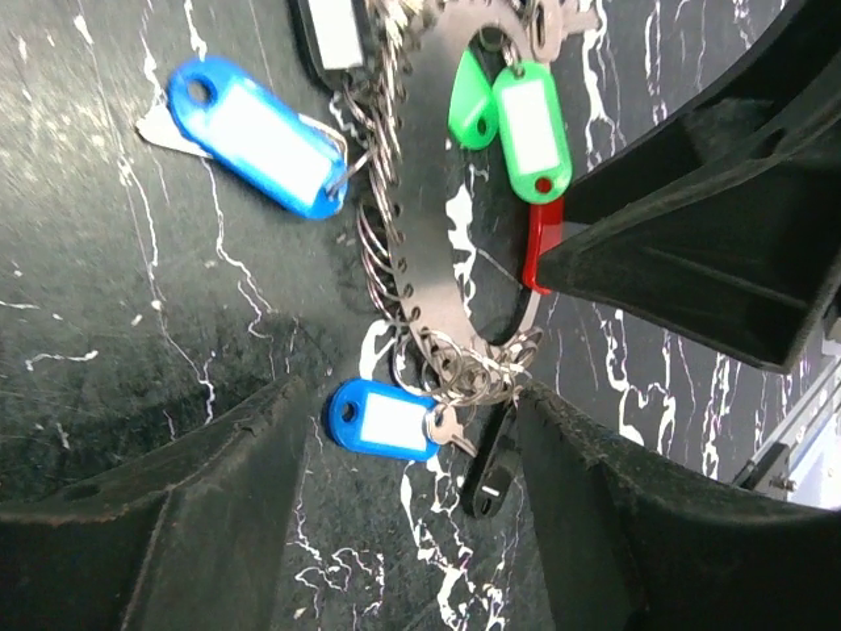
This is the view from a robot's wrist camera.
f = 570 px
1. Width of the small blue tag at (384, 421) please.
Something like 2.2 cm.
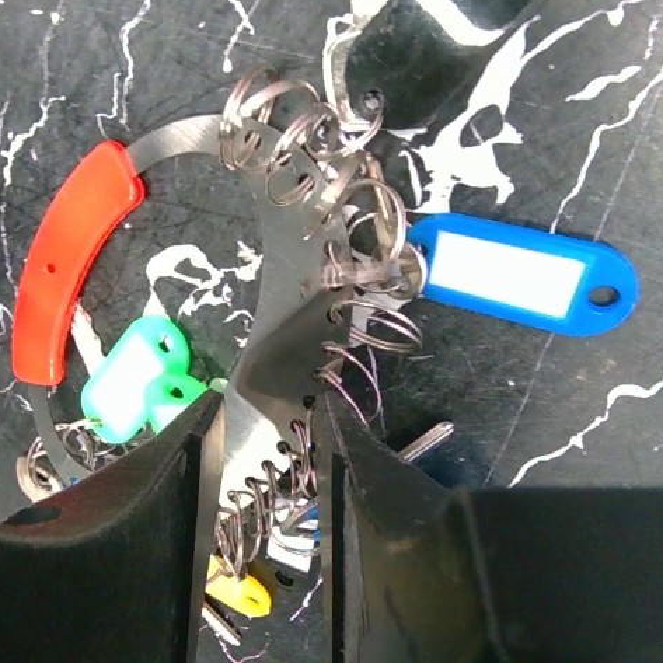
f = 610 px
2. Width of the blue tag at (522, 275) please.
Something like 2.0 cm.
